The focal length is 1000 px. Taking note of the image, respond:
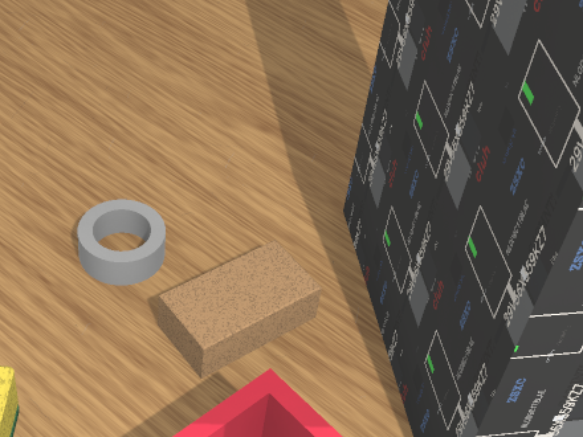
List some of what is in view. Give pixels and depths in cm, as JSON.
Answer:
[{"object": "box", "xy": [237, 307], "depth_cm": 51.2}]

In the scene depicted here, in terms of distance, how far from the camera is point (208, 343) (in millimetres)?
494

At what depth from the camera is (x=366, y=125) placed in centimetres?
55.0

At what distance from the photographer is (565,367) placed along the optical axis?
394mm

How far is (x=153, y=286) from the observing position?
21.64 inches

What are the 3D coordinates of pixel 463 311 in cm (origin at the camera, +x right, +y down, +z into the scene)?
(7.3, 4.0, 42.7)

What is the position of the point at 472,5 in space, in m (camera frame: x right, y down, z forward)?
(0.072, -0.085, 0.400)

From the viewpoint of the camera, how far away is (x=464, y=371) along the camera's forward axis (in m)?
0.429

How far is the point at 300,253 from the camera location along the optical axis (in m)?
0.580

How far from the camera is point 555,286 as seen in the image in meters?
0.354

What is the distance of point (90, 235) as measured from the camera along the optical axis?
0.545 meters
